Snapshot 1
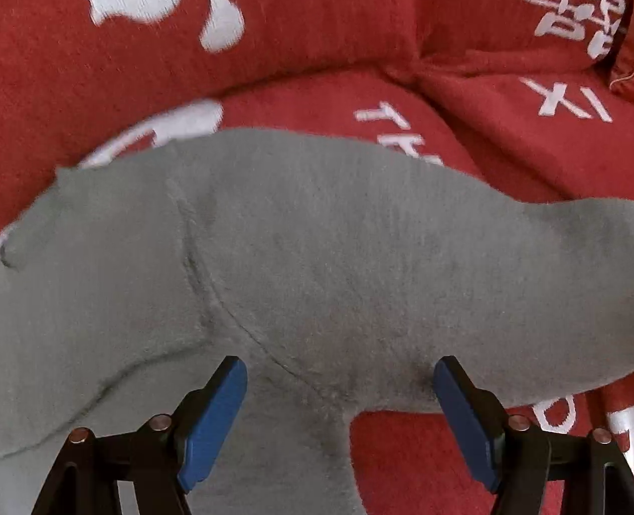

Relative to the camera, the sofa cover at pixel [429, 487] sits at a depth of ten centimetres.
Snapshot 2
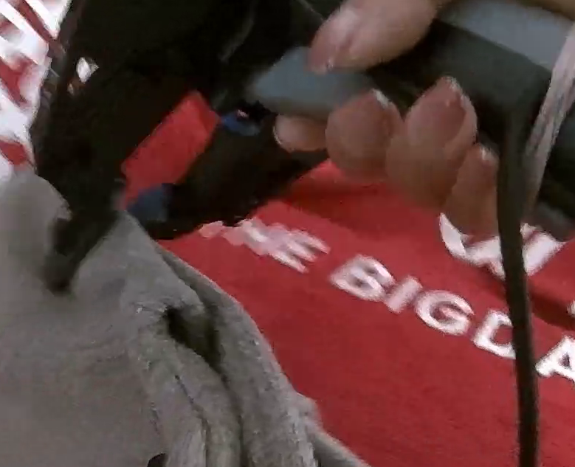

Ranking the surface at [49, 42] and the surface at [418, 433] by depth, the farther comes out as the surface at [49, 42].
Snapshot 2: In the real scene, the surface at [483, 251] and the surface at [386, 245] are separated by seven centimetres, point to point.
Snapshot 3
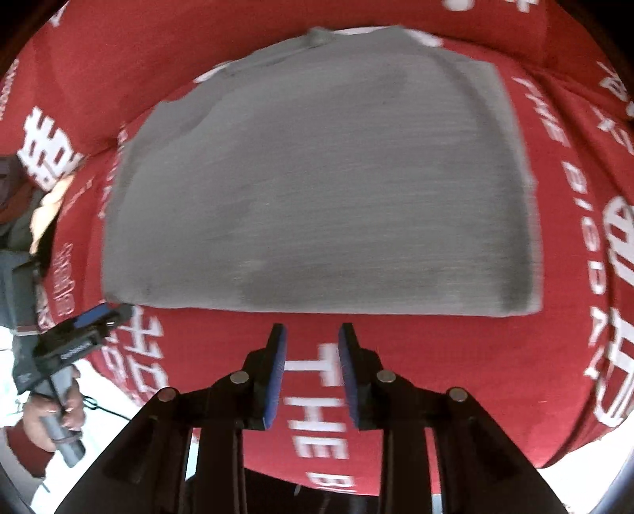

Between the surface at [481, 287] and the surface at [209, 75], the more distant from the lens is the surface at [209, 75].
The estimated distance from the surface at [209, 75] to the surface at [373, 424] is thirty-nine centimetres.
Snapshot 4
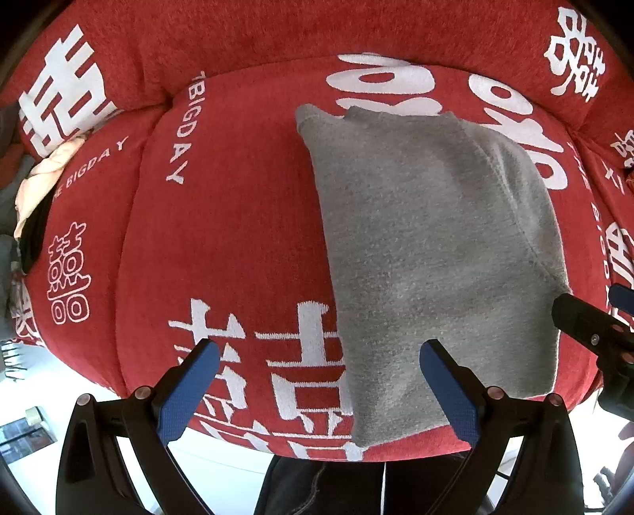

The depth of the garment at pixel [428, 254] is fourteen centimetres.
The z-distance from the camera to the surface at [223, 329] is twenty-one centimetres.
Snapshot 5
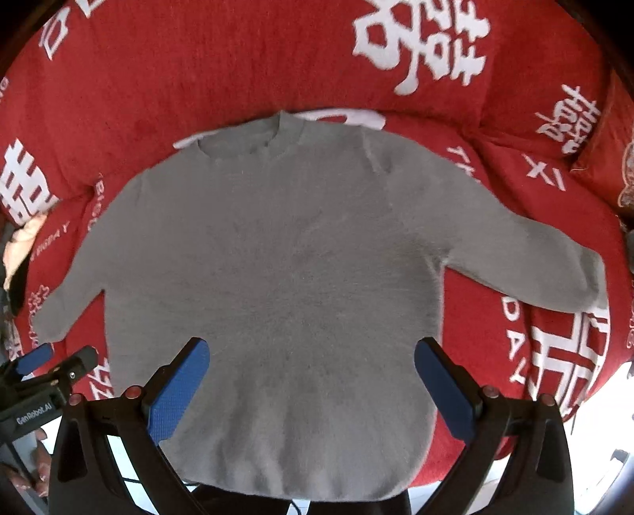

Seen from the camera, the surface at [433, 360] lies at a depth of nine centimetres.
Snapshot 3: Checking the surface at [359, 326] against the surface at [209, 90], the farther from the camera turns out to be the surface at [209, 90].
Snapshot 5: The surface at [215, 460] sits twenty centimetres from the camera.
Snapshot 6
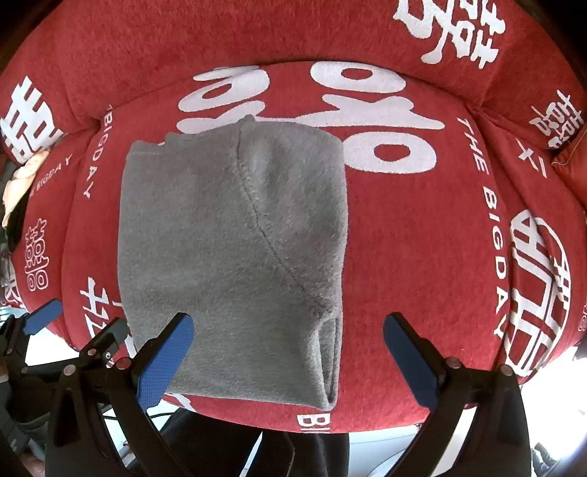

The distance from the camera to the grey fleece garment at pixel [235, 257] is seventeen centimetres.
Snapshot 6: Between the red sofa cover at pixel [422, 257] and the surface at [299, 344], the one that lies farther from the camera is the red sofa cover at pixel [422, 257].
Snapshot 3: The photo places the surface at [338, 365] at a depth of fifteen centimetres.
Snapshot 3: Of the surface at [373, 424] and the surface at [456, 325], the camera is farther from the surface at [456, 325].
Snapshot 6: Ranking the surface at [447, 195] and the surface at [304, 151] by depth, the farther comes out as the surface at [447, 195].
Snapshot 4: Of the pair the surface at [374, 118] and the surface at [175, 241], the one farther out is the surface at [175, 241].
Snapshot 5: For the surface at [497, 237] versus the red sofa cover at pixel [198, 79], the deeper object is the surface at [497, 237].
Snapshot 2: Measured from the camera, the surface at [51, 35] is twenty-seven centimetres away.
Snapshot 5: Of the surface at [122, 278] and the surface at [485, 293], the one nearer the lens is the surface at [485, 293].
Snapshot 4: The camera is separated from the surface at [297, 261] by twenty centimetres.
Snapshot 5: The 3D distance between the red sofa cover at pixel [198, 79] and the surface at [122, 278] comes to twenty-seven centimetres.
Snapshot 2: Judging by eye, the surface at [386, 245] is thirty centimetres from the camera.
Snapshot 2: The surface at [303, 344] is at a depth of twenty-five centimetres.
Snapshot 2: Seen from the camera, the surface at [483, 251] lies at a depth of twenty-eight centimetres.
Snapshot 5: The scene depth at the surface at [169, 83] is nineteen centimetres.
